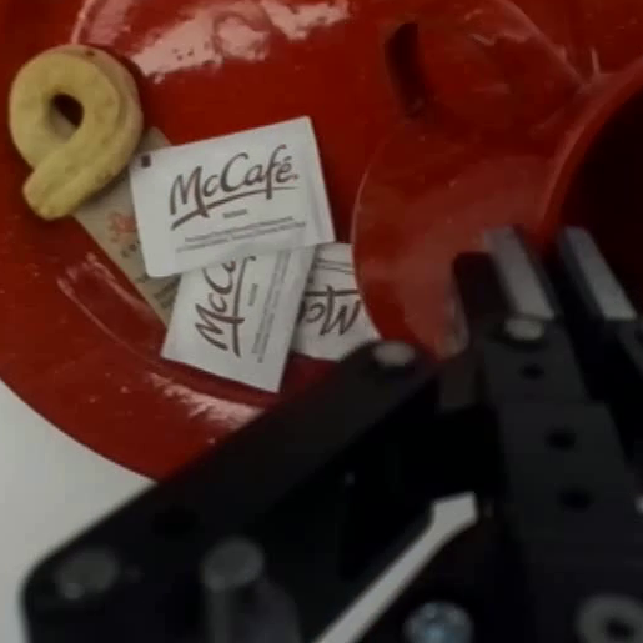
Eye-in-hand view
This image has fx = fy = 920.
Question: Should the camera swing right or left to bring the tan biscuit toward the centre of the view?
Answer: left

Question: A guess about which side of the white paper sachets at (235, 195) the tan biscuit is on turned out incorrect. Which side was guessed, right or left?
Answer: right

